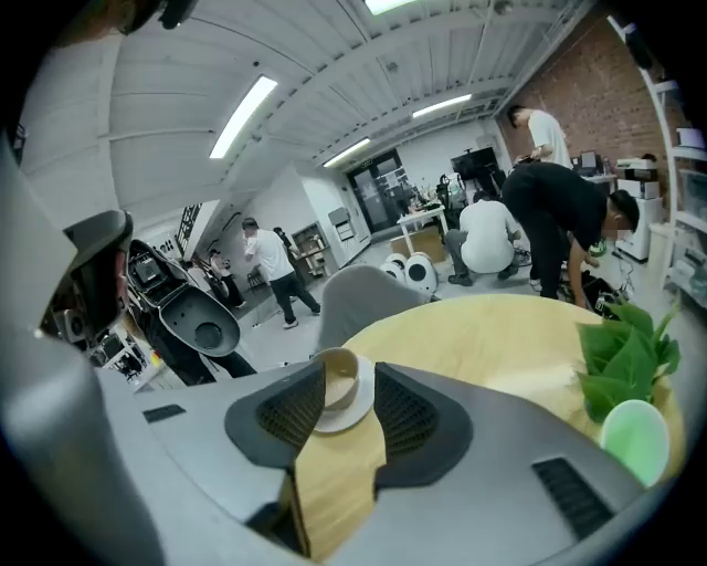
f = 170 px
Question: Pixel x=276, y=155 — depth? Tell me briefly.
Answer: Close to 2.80 m.

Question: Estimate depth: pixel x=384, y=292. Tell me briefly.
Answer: Approximately 0.68 m.

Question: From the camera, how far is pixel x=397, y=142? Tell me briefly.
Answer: 3.75 m or so.

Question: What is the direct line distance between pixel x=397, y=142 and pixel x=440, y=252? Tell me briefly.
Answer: 3.82 m

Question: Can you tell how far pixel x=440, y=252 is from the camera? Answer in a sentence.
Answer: The camera is 2.16 m from pixel x=440, y=252.

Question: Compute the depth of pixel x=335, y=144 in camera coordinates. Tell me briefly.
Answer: Somewhere near 3.40 m.

